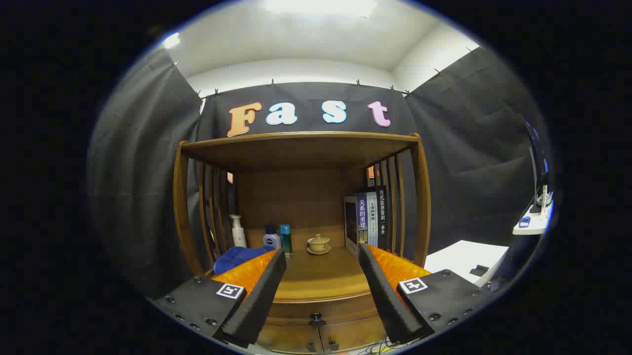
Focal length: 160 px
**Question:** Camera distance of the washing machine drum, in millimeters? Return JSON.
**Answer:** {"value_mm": null}

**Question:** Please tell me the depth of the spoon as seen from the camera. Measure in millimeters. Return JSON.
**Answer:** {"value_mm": null}

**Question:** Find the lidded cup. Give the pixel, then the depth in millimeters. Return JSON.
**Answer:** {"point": [319, 243], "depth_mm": 532}

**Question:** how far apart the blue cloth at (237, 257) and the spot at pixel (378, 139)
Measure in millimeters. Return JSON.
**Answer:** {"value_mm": 517}

